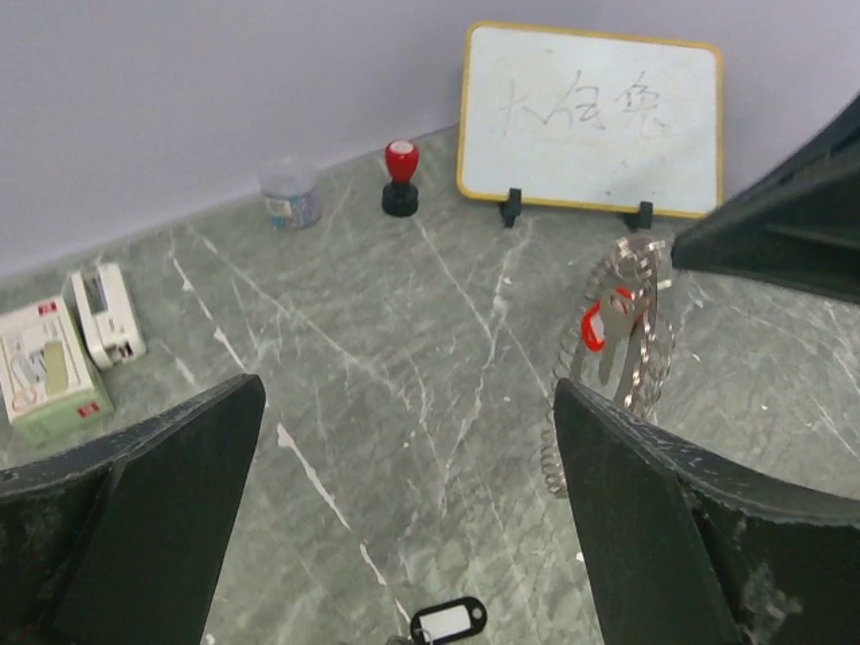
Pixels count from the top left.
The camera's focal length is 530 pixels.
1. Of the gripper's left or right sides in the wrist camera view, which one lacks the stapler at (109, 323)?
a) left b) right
b
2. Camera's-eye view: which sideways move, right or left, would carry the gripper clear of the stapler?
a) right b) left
a
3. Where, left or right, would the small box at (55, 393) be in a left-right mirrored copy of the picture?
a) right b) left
a
